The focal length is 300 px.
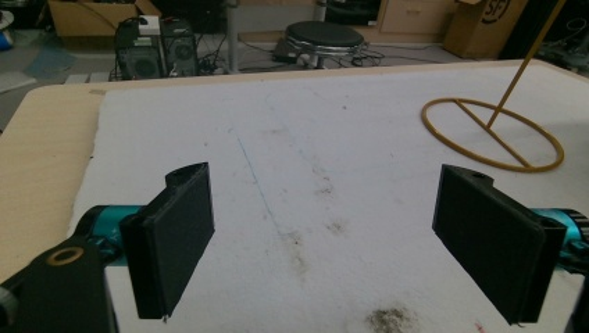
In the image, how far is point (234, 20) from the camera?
1635mm

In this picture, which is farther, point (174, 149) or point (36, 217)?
point (174, 149)

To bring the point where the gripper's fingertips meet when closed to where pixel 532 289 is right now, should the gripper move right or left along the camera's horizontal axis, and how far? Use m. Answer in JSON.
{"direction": "right", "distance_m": 0.043}

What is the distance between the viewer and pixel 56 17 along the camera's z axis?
6.312 ft

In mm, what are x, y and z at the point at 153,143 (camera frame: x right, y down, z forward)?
(-137, -22, 291)

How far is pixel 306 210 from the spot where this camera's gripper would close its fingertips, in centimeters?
13.2

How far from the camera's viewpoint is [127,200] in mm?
233

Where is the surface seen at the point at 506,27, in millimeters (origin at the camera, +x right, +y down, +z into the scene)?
(1748, -1155, 2470)

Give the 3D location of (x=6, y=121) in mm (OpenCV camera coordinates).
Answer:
(-1323, -207, 1374)

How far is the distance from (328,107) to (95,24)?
230.5 cm

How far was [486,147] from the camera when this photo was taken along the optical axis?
1.112 feet

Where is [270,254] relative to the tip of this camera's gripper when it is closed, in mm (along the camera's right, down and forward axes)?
(-26, 53, 94)

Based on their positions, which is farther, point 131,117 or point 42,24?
point 42,24

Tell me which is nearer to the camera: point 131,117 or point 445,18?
point 131,117

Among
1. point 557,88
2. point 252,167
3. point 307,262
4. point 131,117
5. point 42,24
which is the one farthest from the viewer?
point 42,24

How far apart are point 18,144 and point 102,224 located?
0.32 meters

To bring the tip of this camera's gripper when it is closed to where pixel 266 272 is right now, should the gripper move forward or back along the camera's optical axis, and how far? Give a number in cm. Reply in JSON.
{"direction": "forward", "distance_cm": 8.3}

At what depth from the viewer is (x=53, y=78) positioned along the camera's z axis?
5.602ft

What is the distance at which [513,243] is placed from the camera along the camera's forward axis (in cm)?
7.0

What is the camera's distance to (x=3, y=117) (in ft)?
4.59

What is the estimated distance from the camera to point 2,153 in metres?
0.29

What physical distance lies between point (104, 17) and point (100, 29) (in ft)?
0.30

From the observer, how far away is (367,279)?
0.20m

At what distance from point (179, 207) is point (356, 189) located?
0.21 m

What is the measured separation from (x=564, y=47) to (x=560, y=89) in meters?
3.22

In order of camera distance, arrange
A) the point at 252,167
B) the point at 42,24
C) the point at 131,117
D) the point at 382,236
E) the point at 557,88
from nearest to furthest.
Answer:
the point at 382,236
the point at 252,167
the point at 131,117
the point at 557,88
the point at 42,24

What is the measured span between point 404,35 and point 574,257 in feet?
10.40
